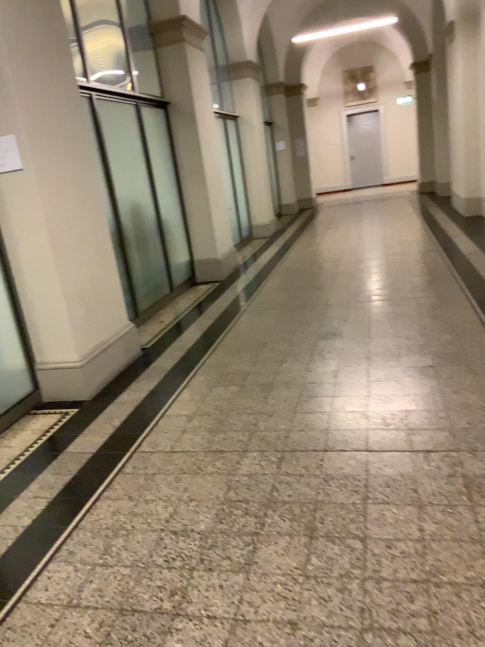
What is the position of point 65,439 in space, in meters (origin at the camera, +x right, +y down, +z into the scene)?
(-1.02, 0.72, 3.12)

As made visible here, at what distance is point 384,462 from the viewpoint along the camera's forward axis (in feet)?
8.02

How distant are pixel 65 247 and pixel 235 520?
2.17 m

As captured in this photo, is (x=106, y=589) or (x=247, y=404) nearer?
(x=106, y=589)

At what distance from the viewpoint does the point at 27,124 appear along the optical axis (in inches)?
129

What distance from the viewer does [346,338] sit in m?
4.09

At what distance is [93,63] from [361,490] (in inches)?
161

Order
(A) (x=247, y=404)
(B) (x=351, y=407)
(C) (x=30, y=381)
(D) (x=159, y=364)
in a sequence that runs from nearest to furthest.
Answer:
(B) (x=351, y=407), (A) (x=247, y=404), (C) (x=30, y=381), (D) (x=159, y=364)

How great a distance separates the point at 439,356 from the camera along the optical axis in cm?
354

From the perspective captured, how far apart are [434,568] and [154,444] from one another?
1.58 metres

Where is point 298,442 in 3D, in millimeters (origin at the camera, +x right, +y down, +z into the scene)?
(288, 638, 2729)

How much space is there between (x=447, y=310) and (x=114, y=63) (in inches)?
144

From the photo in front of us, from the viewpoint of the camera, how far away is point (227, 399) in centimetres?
334

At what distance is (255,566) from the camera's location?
1.93 meters

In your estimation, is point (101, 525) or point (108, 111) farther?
point (108, 111)

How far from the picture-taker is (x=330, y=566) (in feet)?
6.16

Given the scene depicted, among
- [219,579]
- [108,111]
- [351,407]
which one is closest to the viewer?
[219,579]

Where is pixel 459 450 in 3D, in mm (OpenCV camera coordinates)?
(1002, 612, 2467)

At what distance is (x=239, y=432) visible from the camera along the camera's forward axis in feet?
9.55

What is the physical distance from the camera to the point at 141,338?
4746 mm

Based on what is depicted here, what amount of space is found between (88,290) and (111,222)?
2.05 feet

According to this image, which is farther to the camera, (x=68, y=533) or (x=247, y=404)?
(x=247, y=404)

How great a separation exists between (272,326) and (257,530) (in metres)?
2.66
